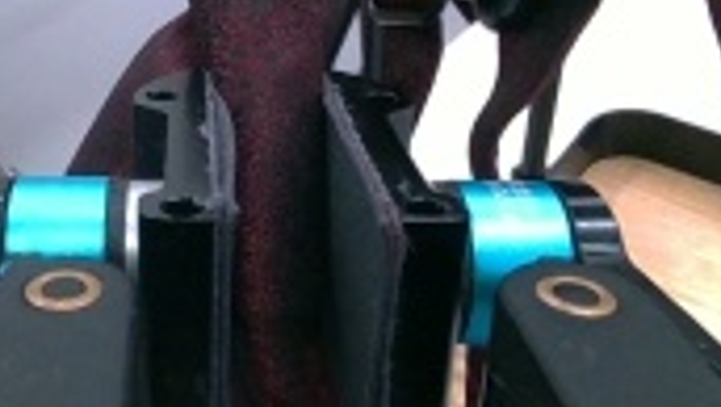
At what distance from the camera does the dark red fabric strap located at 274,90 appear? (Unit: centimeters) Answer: About 10.3 centimeters.
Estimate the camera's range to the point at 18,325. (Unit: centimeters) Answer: Close to 6.4 centimeters.
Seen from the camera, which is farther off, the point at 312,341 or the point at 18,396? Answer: The point at 312,341 is the farther one.
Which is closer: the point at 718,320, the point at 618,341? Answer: Closer: the point at 618,341
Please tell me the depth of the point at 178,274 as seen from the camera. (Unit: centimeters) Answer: About 8.0 centimeters.
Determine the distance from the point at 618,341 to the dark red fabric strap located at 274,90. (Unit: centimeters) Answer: The distance is about 4.8 centimeters.
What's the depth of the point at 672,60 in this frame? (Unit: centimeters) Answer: About 42.4 centimeters.
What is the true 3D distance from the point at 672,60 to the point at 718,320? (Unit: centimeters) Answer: Close to 15.6 centimeters.
